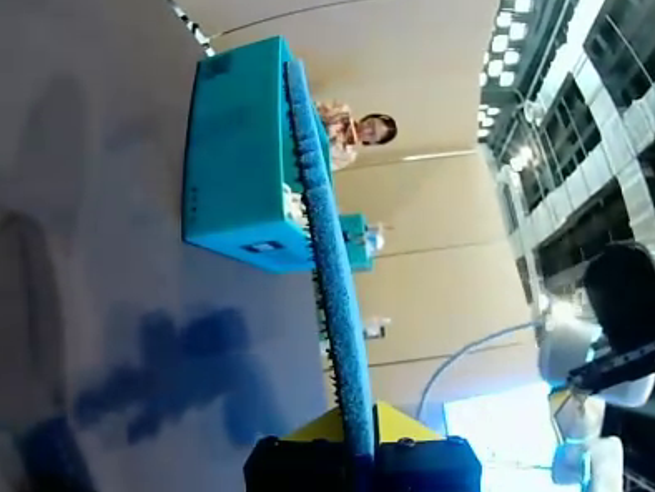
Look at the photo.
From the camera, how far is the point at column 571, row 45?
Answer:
Approximately 378.4 centimeters.
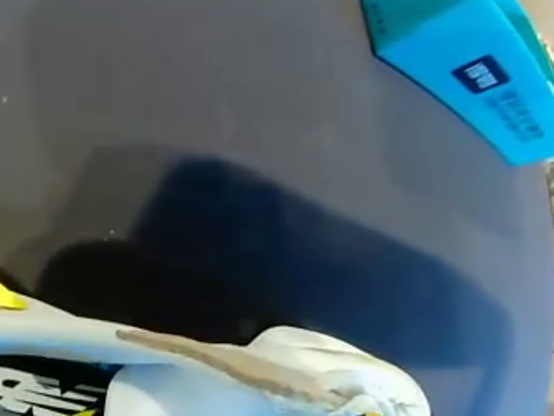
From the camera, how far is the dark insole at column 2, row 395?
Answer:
Approximately 8.6 centimeters.
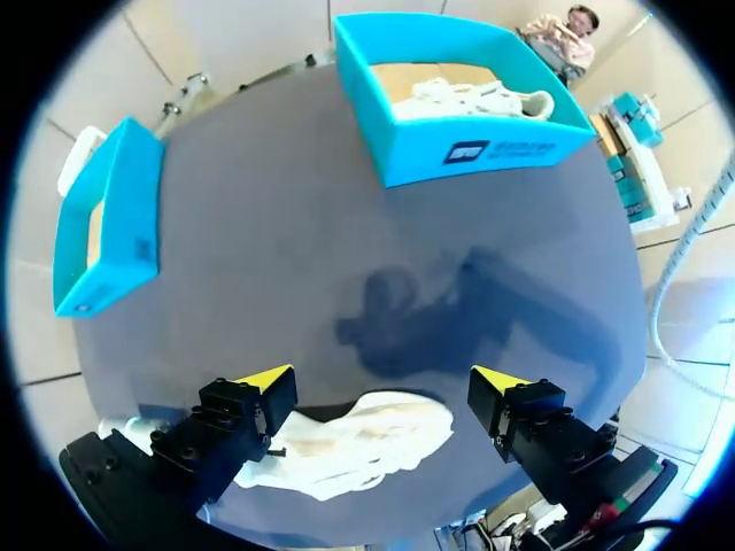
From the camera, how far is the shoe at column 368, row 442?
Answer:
Approximately 21.5 centimeters.
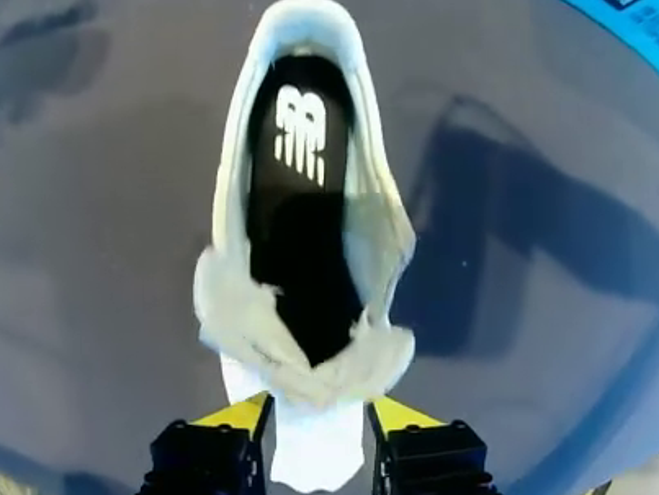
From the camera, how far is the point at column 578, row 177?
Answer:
Approximately 27.0 centimeters.
